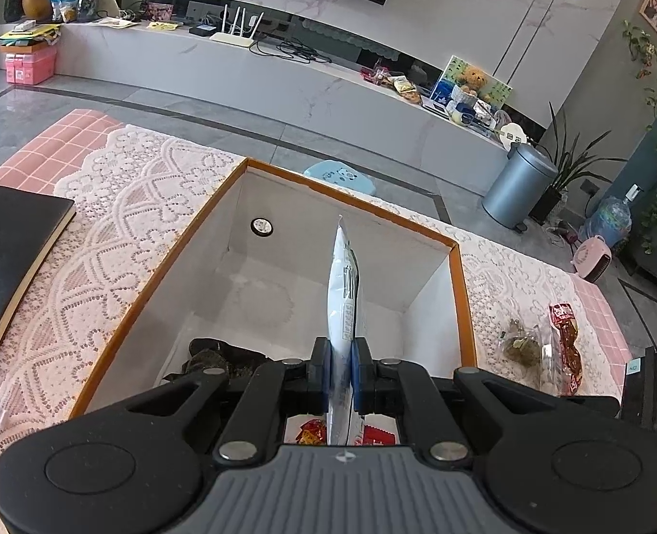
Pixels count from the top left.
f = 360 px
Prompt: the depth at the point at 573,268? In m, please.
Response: 1.69 meters

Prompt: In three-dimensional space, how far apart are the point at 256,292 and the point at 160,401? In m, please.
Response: 0.28 meters

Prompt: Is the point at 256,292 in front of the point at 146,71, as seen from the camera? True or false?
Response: true

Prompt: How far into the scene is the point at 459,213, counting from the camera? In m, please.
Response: 1.59 meters

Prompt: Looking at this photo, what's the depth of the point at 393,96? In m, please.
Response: 1.52 meters

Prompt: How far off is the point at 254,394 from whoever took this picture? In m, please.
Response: 0.08 meters

